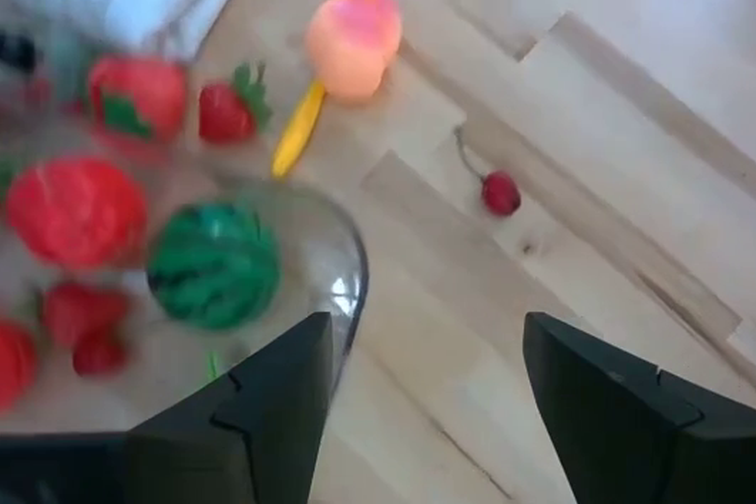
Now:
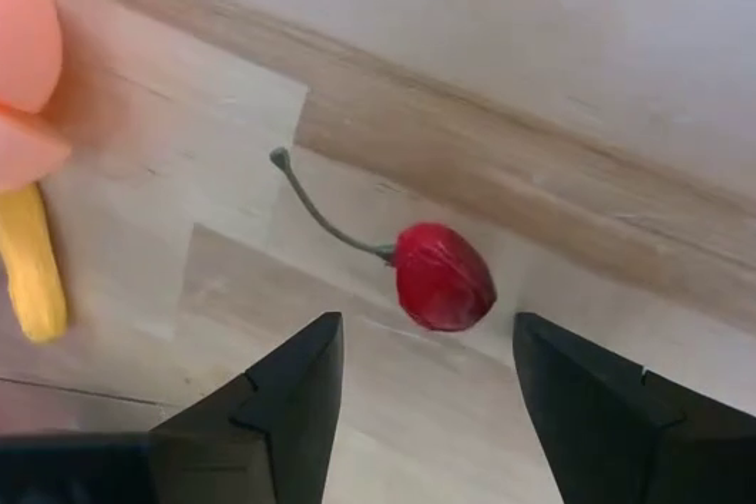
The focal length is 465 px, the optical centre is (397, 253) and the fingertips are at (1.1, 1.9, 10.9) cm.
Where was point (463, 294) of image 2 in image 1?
[511, 200]
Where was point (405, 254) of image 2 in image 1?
[491, 180]
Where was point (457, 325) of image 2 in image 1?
[508, 206]
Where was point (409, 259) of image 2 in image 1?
[493, 182]
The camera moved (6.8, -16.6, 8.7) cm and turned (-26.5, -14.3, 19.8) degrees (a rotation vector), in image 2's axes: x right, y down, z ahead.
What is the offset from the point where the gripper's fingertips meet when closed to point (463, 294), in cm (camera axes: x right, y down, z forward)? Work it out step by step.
Match in image 1: (511, 200)
Lens distortion: small
Without the rotation = (511, 200) rotated by (26.5, 14.3, -19.8) degrees = (607, -143)
Disparity in y = -143 - 294 = -437 px
Pixels from centre = -143 - 253 = -396 px
Depth = (focal length * move down - pixels from centre * move ahead) / disparity = (465 * (-16.6) - (-396) * 8.7) / (-437) = (-7719 - (-3445.2)) / (-437) = -4273.8 / (-437) = 9.8 cm
Right of the camera = (x - centre x) * depth / focal length = (463 - 397) * 9.8 / 465 = 1.4 cm
Down from the camera = (y - centre y) * depth / focal length = (294 - 253) * 9.8 / 465 = 0.9 cm
From the fingertips = (right, down, depth) - fingertips = (1.4, 0.9, 9.8) - (1.1, 1.9, 10.9) = (0.3, -1.0, -1.1) cm
If I closed now, would that point be between the fingertips? maybe
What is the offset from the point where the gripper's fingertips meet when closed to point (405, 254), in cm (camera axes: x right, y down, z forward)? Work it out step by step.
Match in image 1: (491, 180)
Lens distortion: small
Without the rotation = (491, 180) rotated by (26.5, 14.3, -19.8) degrees = (573, -161)
Disparity in y = -161 - 254 = -415 px
Pixels from centre = -161 - 253 = -414 px
Depth = (focal length * move down - pixels from centre * move ahead) / disparity = (465 * (-16.6) - (-414) * 8.7) / (-415) = (-7719 - (-3601.8)) / (-415) = -4117.2 / (-415) = 9.9 cm
Right of the camera = (x - centre x) * depth / focal length = (405 - 397) * 9.9 / 465 = 0.2 cm
Down from the camera = (y - centre y) * depth / focal length = (254 - 253) * 9.9 / 465 = 0.0 cm
From the fingertips = (right, down, depth) - fingertips = (0.2, 0.0, 9.9) - (1.1, 1.9, 10.9) = (-0.9, -1.9, -1.0) cm
If I closed now, would that point be between the fingertips? no
